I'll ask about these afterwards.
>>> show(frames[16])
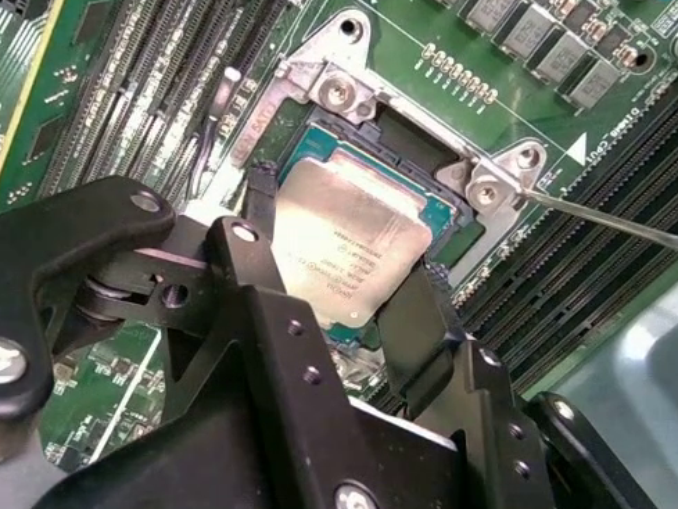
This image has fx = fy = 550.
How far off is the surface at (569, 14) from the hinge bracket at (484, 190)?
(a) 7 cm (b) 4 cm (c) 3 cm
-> (b) 4 cm
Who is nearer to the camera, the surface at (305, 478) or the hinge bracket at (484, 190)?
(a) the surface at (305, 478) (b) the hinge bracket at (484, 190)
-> (a) the surface at (305, 478)
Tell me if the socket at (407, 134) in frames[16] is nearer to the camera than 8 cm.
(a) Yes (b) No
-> (b) No
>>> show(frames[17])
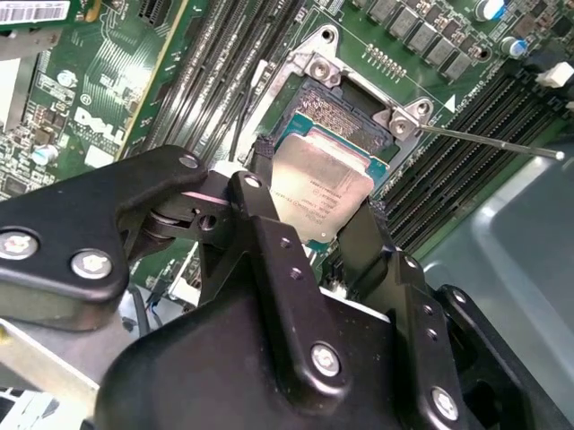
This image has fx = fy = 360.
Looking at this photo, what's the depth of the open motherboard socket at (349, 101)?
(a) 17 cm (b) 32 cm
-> (a) 17 cm
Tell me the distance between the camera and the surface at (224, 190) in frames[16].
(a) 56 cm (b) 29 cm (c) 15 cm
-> (c) 15 cm
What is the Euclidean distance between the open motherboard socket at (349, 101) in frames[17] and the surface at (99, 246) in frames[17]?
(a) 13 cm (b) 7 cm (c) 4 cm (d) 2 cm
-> (a) 13 cm
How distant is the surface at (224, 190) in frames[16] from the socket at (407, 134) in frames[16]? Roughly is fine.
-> 5 cm.
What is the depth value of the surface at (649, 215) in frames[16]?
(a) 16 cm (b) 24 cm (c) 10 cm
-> (a) 16 cm
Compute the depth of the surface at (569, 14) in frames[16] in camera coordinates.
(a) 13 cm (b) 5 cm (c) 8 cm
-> (a) 13 cm
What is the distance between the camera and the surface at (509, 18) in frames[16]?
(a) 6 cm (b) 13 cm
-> (b) 13 cm
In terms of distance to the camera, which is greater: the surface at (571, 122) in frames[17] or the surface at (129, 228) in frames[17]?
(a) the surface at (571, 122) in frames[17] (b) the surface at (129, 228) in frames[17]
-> (a) the surface at (571, 122) in frames[17]
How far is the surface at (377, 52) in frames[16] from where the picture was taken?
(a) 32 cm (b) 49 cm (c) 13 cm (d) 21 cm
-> (c) 13 cm
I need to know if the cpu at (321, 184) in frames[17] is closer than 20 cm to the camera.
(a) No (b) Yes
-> (b) Yes
